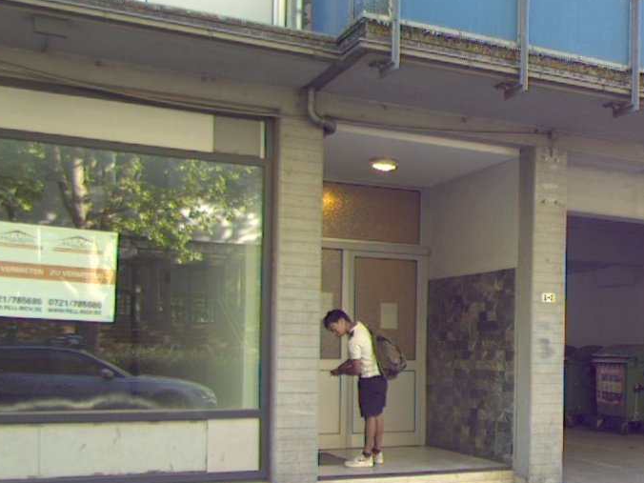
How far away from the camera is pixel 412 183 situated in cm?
1169

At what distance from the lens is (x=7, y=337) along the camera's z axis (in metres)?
21.2

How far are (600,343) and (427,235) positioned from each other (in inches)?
204

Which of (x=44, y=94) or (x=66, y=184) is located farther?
(x=66, y=184)

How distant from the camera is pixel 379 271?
37.7 feet

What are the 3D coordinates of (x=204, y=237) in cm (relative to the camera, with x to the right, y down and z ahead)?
(-117, -2, 1040)

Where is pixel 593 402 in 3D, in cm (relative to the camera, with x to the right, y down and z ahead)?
(454, 259, 1523)

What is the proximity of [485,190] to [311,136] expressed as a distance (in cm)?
198

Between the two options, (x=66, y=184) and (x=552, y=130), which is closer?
(x=552, y=130)

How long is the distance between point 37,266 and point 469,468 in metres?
4.26

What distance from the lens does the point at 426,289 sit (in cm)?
1150

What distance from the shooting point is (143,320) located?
15.5 meters

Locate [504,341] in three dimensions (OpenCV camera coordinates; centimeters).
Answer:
(188, 98, 956)

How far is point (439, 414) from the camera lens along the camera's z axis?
11.1m

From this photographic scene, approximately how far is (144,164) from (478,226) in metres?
3.42

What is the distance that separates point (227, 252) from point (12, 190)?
5.69 m

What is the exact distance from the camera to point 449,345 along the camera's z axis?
10.9 metres

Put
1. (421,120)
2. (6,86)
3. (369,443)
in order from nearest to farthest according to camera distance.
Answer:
(6,86) < (421,120) < (369,443)

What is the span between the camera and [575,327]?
17.8 metres

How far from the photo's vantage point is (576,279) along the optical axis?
17.9 metres

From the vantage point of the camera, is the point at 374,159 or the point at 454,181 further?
the point at 454,181

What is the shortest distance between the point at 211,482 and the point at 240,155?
2705 mm

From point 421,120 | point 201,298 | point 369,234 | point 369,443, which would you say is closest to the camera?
point 421,120
